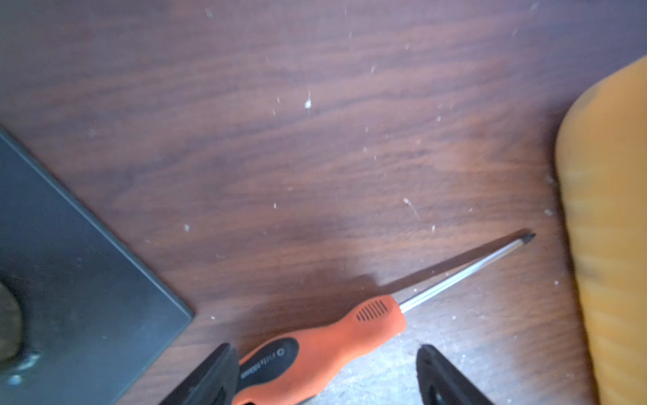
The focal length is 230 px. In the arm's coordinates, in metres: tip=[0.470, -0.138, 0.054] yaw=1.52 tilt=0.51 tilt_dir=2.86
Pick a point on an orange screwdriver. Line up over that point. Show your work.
Orange screwdriver: at (349, 326)
Where the gripper would land: (319, 326)
Gap right in the picture ≈ 0.015 m
Gap up in the picture ≈ 0.001 m
Picture right, in the arm's axes = (cos(yaw), sin(yaw)) = (cos(1.52), sin(1.52)) = (0.051, 0.999)
Picture up, in the arm's axes = (-sin(yaw), cos(yaw)) = (-0.999, 0.051)
Move = gap right * picture right + gap up * picture up = 0.015 * (0.051, 0.999) + 0.001 * (-0.999, 0.051) = (0.000, 0.015) m
Target = tip + move = (0.470, -0.138) + (0.000, 0.015) = (0.470, -0.123) m
Length of the move = sqrt(0.000^2 + 0.015^2) = 0.015 m
Lined up before the move (within 0.02 m)? 0.015 < 0.02, so yes
